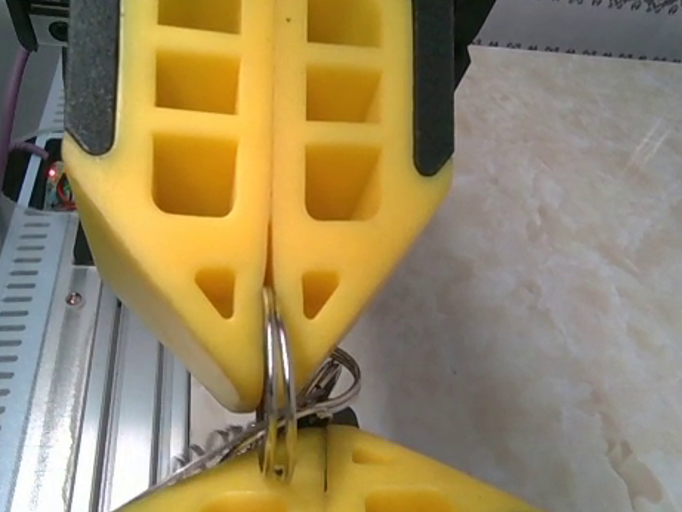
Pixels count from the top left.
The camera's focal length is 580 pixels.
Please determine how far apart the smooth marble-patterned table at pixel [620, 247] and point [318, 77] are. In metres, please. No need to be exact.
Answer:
Estimated: 0.50 m.
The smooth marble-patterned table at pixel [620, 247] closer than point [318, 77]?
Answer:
no
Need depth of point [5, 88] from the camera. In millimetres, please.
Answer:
Its depth is about 498 mm.
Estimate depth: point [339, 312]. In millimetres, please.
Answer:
Maybe 74 mm.
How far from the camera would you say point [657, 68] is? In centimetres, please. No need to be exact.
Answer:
I'd estimate 75 cm.
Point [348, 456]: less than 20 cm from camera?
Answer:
yes
